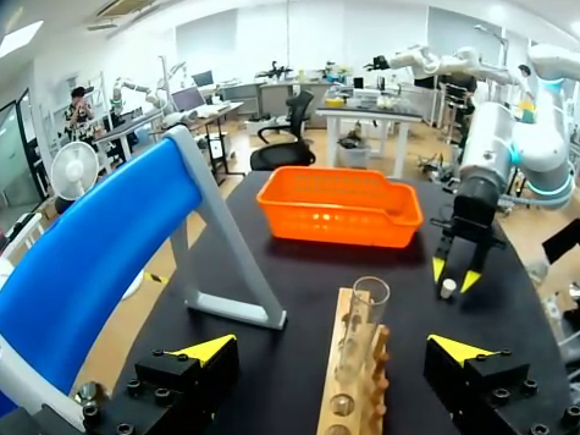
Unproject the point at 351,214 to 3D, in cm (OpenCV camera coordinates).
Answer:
(10.0, -0.6, 41.8)

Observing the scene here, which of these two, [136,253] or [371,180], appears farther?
[371,180]

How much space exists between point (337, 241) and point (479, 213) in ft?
0.836

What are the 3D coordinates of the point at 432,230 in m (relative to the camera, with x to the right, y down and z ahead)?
(0.298, 0.022, 0.485)

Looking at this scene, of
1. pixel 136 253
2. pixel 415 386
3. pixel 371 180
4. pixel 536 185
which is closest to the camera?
pixel 136 253

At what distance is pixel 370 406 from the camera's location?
8.47 inches

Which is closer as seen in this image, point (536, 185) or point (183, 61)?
point (536, 185)

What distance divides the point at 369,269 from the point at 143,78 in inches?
236.61

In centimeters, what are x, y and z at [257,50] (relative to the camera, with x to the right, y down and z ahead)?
(-79.8, -341.4, 449.8)

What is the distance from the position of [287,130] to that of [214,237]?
1.675m

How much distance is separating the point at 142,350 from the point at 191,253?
0.219m

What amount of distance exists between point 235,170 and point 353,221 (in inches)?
97.74

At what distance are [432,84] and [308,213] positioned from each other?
4.897 meters

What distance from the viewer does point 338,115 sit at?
1.587m

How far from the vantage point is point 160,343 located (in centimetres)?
32.6

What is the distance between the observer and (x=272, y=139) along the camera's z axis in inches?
136.68

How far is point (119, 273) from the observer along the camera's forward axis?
146 millimetres

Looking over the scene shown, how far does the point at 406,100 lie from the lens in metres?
1.737

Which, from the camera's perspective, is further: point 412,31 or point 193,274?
point 412,31

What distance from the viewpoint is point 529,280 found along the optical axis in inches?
13.11

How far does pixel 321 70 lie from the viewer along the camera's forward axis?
148.17 inches

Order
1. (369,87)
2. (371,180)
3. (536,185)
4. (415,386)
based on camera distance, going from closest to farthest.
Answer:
1. (415,386)
2. (536,185)
3. (371,180)
4. (369,87)

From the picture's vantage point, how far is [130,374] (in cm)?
28.0
